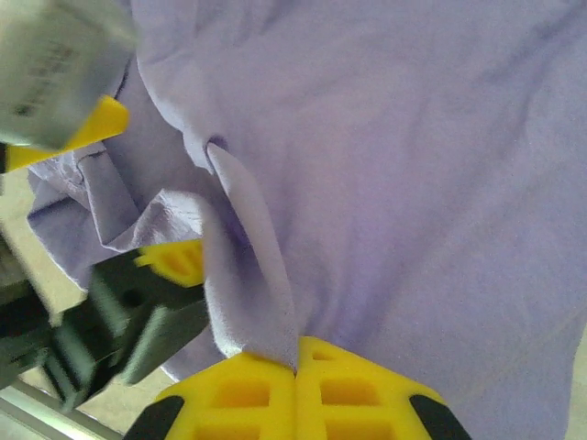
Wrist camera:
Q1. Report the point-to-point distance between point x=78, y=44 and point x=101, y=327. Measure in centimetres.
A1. About 8.2 cm

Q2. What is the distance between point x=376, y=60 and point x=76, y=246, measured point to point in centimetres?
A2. About 25.5 cm

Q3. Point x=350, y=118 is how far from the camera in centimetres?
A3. About 23.7 cm

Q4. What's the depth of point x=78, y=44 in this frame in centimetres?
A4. About 9.2 cm

